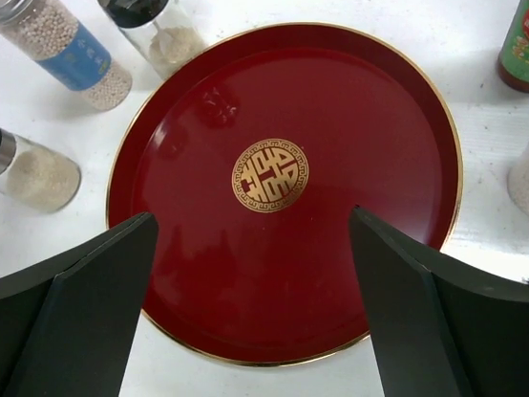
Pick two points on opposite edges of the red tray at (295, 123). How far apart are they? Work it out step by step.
Physical size ≈ 29.3 cm
Edge pixels: (162, 329), (397, 52)
Size in pixels = √((397 - 162)² + (329 - 52)²) = 363 px
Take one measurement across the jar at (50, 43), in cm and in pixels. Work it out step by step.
Physical size ≈ 5.5 cm
Edge pixels: (35, 60), (74, 17)
Size in pixels = √((74 - 35)² + (60 - 17)²) = 58 px
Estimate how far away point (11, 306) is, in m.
0.065
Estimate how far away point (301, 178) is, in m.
0.322
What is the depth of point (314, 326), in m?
0.271
